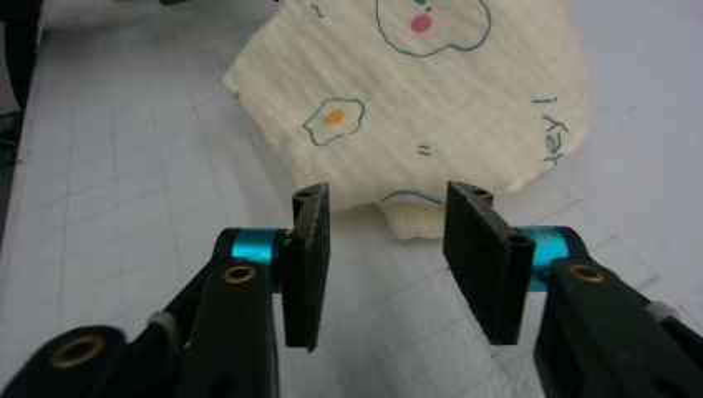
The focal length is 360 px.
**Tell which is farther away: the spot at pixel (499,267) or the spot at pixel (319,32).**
the spot at pixel (319,32)

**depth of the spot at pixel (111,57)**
0.263 m

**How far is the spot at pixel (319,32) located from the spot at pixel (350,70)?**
0.025 m

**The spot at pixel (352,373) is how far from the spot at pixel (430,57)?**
0.119 m

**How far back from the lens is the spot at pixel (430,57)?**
0.138 m

